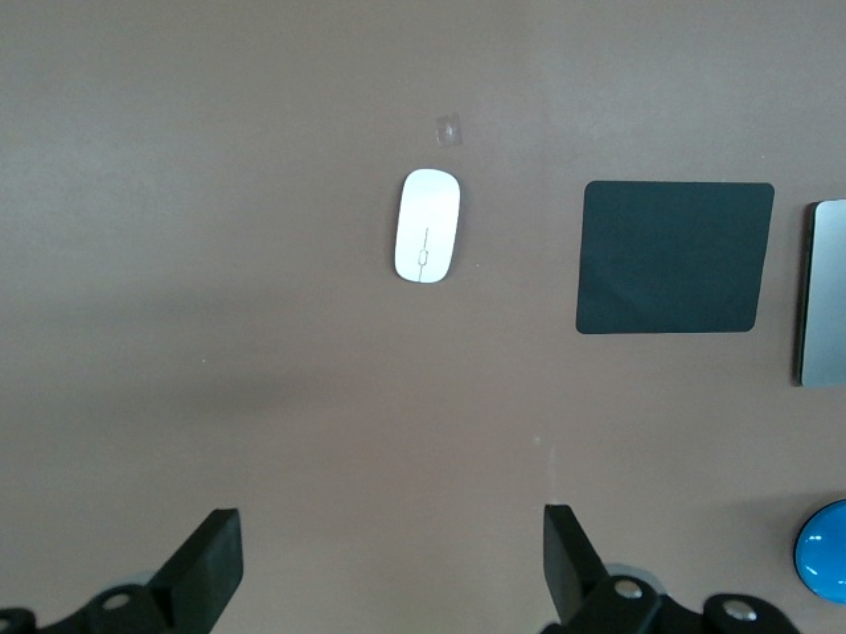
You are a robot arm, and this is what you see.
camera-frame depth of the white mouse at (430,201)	0.506 meters
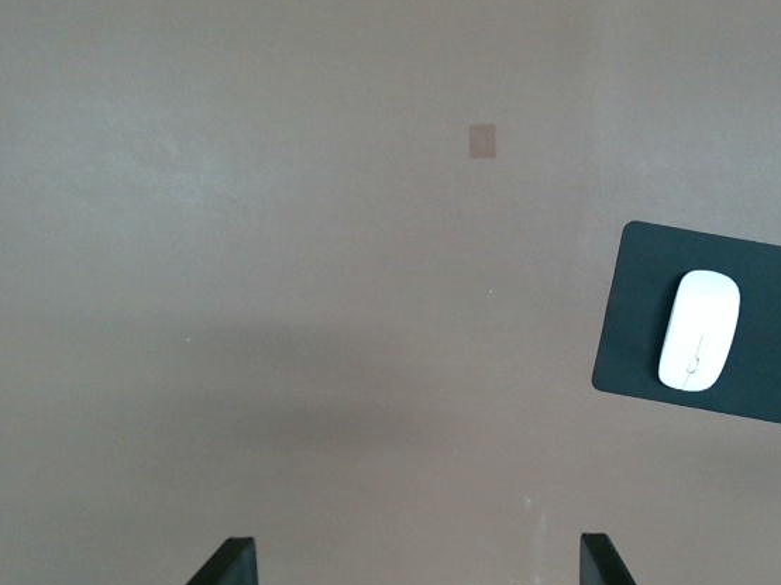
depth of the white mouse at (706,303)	0.487 meters
